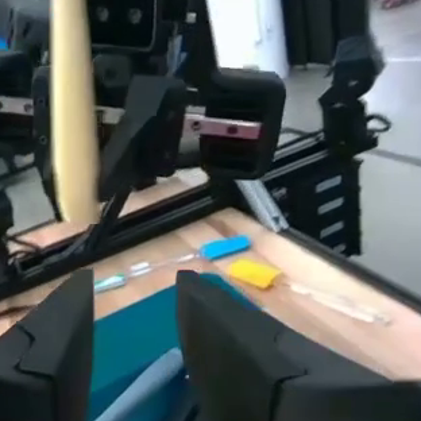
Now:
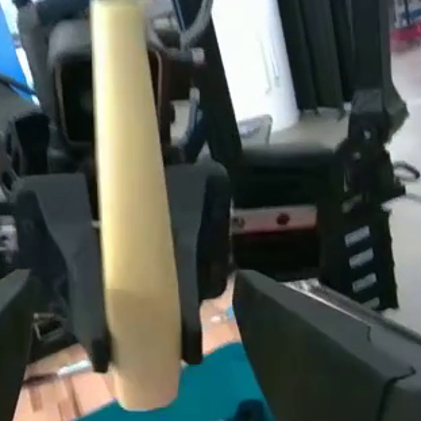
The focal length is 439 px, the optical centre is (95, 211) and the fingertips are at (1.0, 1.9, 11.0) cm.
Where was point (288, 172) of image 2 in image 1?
[245, 94]
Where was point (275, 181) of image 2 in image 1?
[234, 100]
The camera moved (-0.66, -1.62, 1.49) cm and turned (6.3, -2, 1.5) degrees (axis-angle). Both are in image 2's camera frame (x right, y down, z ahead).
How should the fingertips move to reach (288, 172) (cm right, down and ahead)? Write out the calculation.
In image 1: (245, 94)
Lens distortion: small
With the camera's turn undone = (245, 94) rotated by (-6.3, 2, -1.5) degrees = (256, 139)
Parallax in y = 139 − 172 = -33 px
Pixels from centre = 139 − 211 = -72 px
Depth = (focal length × move down − pixels from centre × move ahead) ÷ parallax = (439 × (-1.62) − (-72) × 1.49) ÷ (-33) = (-711.18 − (-107.28)) ÷ (-33) = -603.9 ÷ (-33) = 18.3 cm
Right of the camera = (x − centre x) × depth ÷ focal length = (288 − 95) × 18.3 ÷ 439 = 8.0 cm
Down from the camera = (y − centre y) × depth ÷ focal length = (172 − 211) × 18.3 ÷ 439 = -1.6 cm
Offset = (right, down, depth) − fingertips = (8.0, -1.6, 18.3) − (1.0, 1.9, 11.0) = (7.0, -3.5, 7.3) cm
If I closed now, would that point be between the fingertips? no
